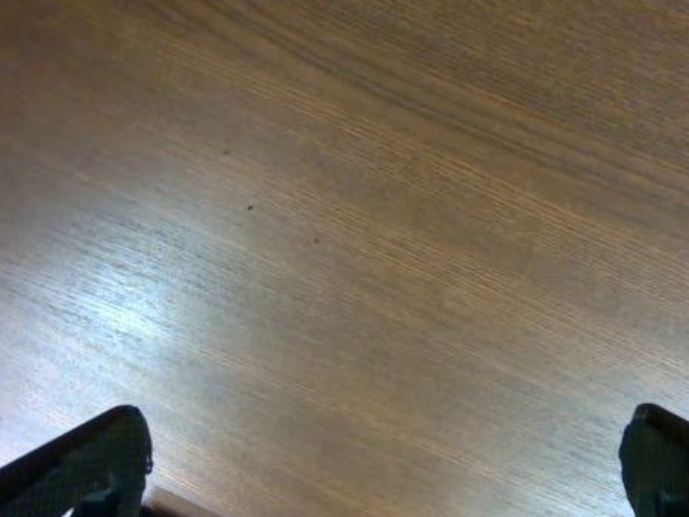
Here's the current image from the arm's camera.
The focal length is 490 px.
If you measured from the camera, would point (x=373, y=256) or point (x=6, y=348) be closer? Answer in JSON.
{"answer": "point (x=373, y=256)"}
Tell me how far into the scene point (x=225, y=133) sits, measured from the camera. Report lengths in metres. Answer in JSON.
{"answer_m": 0.271}
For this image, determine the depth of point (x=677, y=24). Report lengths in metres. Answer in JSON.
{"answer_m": 0.199}
